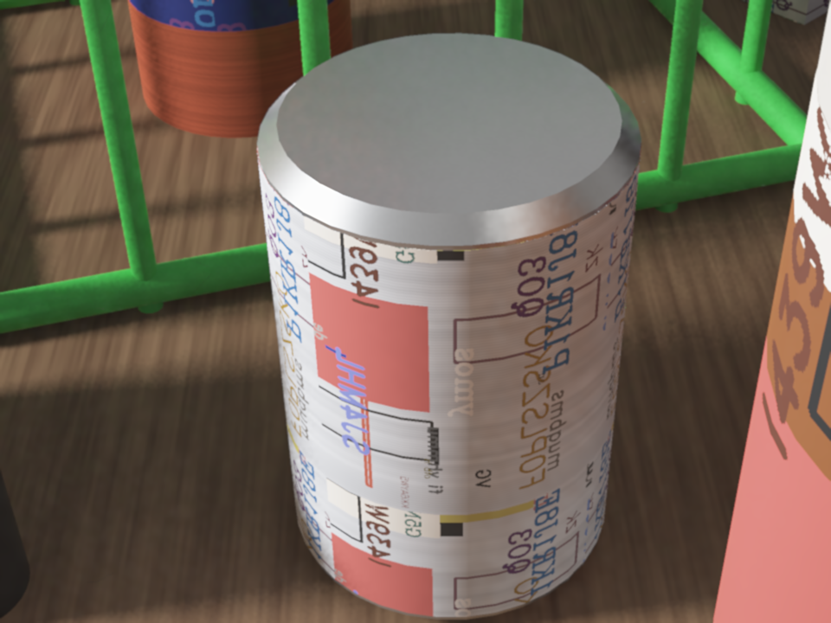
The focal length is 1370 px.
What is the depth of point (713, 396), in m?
0.36
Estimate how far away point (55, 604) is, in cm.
31.1
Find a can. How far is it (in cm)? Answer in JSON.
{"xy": [449, 314], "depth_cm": 24.5}
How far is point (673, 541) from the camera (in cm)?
32.2
